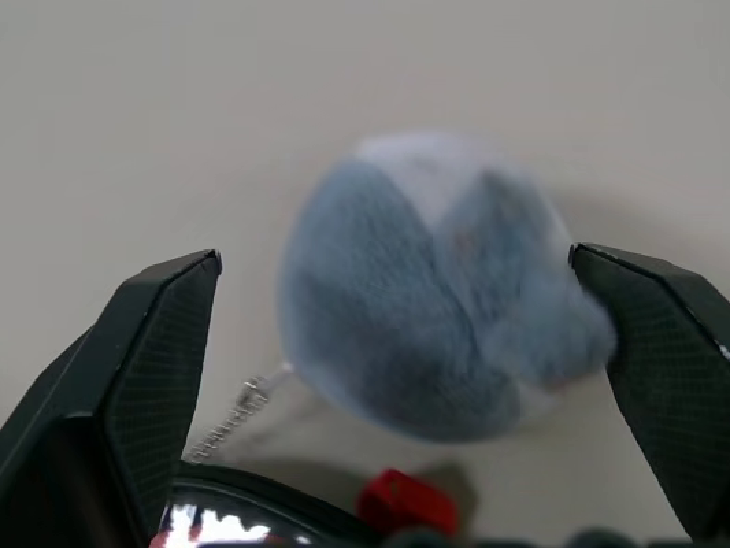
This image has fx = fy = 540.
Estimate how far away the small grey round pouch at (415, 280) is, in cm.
10.3
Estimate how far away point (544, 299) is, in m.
0.094
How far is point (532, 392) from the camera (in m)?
0.094
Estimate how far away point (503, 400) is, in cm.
9.6
